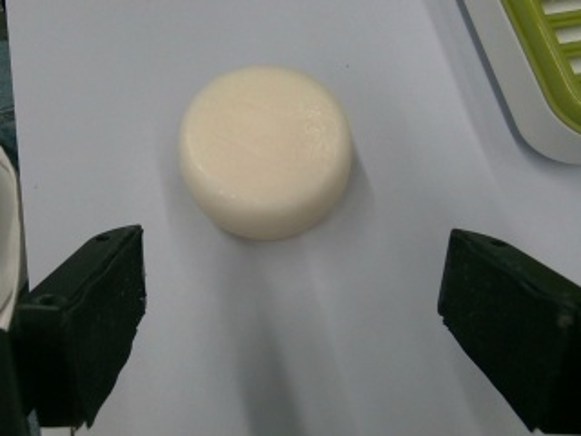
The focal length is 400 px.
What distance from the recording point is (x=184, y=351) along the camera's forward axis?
14.8 centimetres

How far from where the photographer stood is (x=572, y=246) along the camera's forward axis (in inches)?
6.82

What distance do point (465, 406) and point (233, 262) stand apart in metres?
0.101

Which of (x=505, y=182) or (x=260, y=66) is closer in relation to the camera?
(x=260, y=66)

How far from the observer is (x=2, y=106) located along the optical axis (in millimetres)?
292

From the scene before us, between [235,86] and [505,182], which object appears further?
[505,182]

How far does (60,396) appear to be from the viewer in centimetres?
6.2

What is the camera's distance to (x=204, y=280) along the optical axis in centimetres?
15.7

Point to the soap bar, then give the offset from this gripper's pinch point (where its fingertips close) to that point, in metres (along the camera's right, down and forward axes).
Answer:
[264,149], offset (-0.007, -0.030, 0.024)

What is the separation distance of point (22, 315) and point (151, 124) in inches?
5.31

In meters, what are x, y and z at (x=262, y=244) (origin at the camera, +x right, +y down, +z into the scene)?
(-0.012, 0.011, 0.164)

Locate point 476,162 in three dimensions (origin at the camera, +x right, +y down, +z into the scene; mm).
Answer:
(82, -25, 183)

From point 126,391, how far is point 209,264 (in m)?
0.057

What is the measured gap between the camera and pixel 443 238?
17.0cm

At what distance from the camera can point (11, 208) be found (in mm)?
260

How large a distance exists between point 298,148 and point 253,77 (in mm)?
34

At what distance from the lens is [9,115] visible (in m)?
0.292

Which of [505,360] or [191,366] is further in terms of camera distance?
[191,366]
